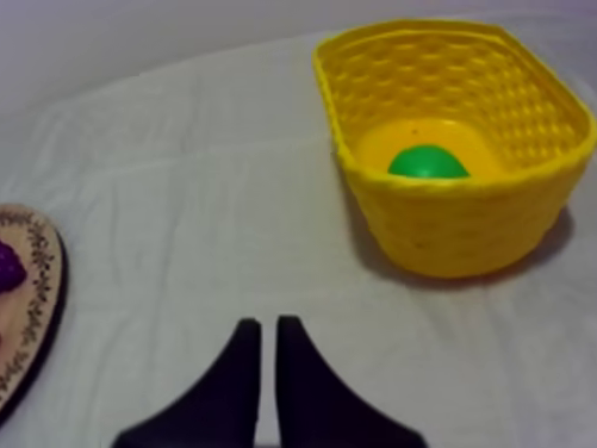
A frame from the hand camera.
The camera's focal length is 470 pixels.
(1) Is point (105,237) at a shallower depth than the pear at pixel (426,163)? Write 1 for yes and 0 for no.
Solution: 0
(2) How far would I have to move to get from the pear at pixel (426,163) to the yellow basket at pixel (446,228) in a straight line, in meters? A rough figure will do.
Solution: 0.07 meters.
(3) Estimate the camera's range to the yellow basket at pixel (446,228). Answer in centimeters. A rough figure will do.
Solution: 26 centimeters.
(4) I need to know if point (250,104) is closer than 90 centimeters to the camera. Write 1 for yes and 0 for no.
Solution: 1
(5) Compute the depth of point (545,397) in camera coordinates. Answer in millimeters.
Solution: 241 millimeters.
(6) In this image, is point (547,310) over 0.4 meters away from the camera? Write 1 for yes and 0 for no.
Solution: 0
